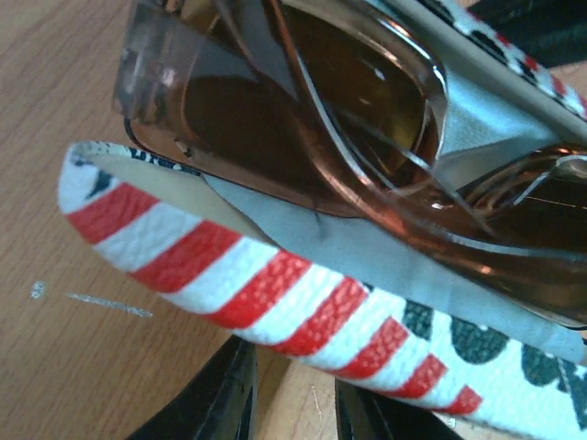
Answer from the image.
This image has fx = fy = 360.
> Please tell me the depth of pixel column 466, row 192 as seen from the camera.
77 millimetres.
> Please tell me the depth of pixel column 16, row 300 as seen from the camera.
96 millimetres.
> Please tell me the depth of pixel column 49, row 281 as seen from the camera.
99 millimetres.
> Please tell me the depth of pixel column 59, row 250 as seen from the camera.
101 millimetres.
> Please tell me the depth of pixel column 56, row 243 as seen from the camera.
101 millimetres.
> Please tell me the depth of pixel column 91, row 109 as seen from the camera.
109 millimetres.
